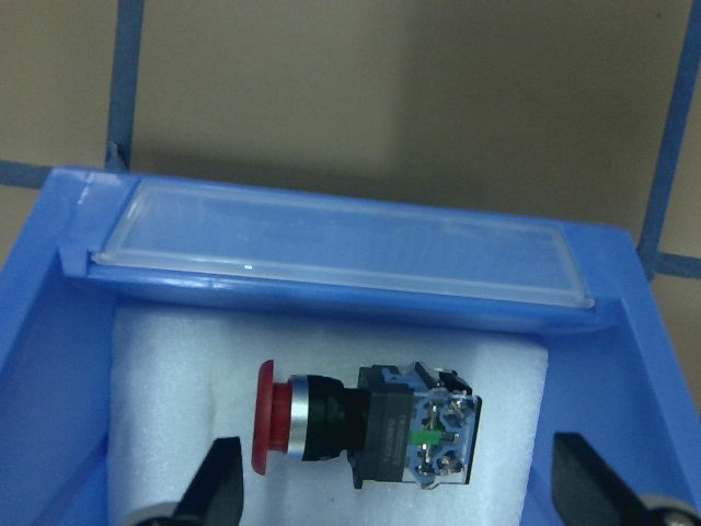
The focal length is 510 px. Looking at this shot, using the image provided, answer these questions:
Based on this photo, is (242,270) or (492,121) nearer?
(242,270)

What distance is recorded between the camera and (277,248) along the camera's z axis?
0.16 meters

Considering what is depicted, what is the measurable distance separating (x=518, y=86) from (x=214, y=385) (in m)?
0.18

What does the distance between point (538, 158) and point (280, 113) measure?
4.51 inches

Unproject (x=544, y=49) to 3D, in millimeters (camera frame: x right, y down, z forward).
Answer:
(82, -93, 218)

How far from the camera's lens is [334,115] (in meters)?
0.21

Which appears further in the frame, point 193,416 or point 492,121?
point 492,121

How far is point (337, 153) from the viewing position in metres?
0.22

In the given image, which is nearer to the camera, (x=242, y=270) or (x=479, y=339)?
(x=242, y=270)

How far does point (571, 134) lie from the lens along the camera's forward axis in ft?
0.74

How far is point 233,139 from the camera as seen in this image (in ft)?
0.70

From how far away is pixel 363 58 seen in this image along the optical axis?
21.1cm

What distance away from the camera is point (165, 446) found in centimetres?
20.1

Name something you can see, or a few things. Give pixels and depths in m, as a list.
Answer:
- red button (366, 422): 0.180 m

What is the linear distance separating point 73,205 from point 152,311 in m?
0.05

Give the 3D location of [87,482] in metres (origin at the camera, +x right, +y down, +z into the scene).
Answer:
(-0.098, 0.080, 0.186)

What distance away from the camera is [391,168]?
0.725 ft

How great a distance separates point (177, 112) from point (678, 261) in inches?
9.30
